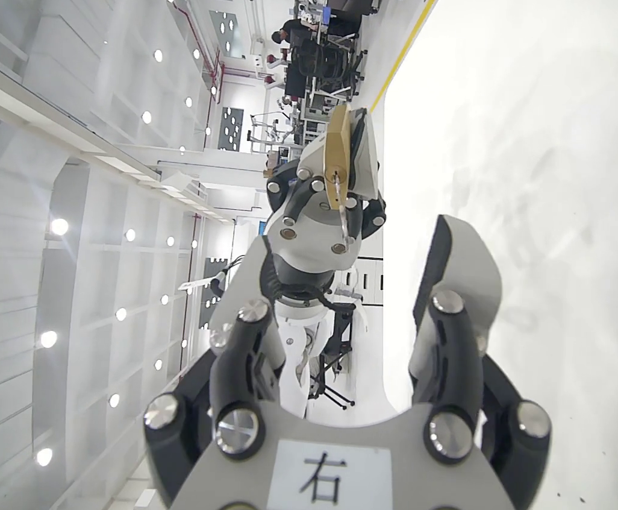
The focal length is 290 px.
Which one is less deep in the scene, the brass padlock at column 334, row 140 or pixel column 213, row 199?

The brass padlock at column 334, row 140.

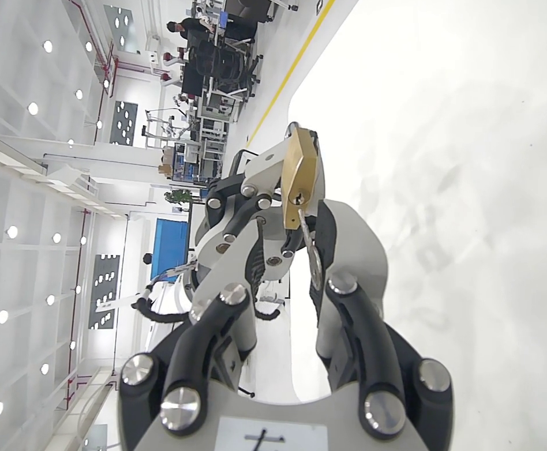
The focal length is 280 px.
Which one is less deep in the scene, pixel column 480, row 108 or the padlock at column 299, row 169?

The padlock at column 299, row 169.

